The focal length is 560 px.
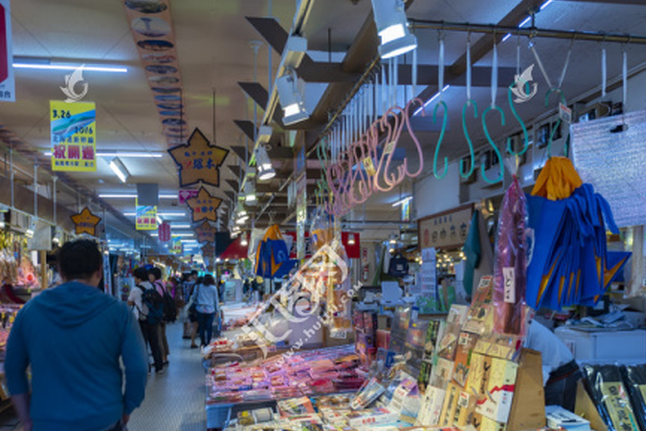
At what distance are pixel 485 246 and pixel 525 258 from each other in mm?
670

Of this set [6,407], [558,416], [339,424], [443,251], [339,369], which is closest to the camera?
[558,416]

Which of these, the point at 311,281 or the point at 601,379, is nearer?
the point at 601,379

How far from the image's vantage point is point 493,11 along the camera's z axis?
19.4ft

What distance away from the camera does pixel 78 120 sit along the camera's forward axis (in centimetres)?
797

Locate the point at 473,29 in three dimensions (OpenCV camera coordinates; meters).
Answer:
(0.81, -0.98, 3.31)

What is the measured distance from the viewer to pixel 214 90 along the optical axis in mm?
8525

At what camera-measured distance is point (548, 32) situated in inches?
129

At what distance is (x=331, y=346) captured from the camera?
221 inches

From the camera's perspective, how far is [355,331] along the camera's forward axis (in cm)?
539

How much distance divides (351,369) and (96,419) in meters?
2.23

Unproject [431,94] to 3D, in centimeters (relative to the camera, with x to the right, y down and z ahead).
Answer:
(98, -104, 542)

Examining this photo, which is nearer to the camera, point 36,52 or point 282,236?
point 36,52

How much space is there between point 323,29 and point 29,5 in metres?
2.97

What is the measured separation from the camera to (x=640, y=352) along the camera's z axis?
12.5 ft

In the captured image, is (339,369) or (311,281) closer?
(339,369)

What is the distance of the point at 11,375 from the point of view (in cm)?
271

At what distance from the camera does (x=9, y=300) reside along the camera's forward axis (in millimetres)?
9630

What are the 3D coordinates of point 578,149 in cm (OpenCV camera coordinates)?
(147, -35, 344)

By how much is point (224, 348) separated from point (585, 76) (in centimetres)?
552

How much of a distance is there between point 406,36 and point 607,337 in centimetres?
241

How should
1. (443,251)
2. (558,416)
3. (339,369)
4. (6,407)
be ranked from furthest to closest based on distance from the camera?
1. (443,251)
2. (6,407)
3. (339,369)
4. (558,416)

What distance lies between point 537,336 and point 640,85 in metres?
5.05
